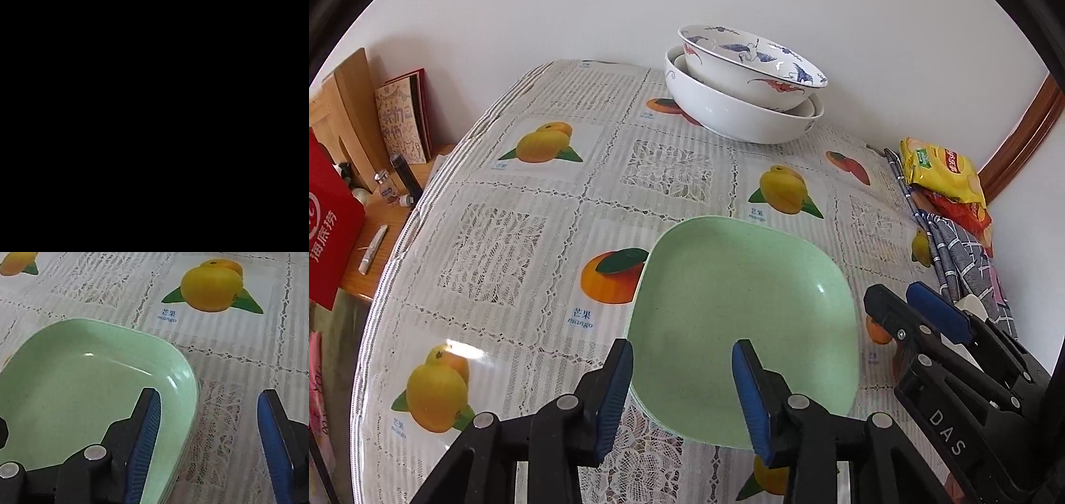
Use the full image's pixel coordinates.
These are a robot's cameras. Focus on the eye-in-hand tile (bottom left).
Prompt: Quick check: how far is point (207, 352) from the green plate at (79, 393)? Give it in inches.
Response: 4.1 inches.

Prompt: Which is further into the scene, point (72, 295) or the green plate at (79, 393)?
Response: Point (72, 295).

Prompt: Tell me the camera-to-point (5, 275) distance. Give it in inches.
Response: 12.4 inches.

